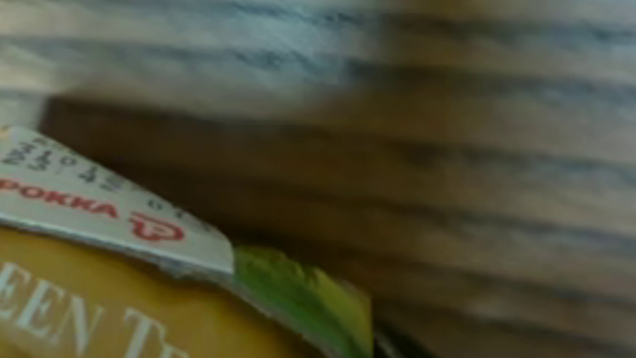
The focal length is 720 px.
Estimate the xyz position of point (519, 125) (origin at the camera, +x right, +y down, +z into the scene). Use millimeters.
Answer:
(23, -7, 93)

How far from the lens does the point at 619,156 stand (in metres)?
0.09

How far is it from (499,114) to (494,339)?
3.0cm

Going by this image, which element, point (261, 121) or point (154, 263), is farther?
point (261, 121)

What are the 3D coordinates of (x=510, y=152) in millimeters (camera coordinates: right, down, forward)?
(22, -4, 94)

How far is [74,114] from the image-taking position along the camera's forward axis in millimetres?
98

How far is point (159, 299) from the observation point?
0.240ft

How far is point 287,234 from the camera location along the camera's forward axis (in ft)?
0.33

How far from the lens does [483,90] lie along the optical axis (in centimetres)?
9.1

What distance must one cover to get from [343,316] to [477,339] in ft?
0.07

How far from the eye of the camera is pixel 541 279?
10.0cm

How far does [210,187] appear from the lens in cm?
10.0

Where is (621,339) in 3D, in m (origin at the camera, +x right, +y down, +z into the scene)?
(0.036, 0.019, 0.102)

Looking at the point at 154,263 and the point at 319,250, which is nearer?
the point at 154,263

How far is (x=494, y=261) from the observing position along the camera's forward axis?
0.327 feet

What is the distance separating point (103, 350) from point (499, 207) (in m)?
0.05

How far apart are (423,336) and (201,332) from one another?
4.0cm

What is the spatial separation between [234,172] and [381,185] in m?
0.02

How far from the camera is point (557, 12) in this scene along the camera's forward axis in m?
0.09
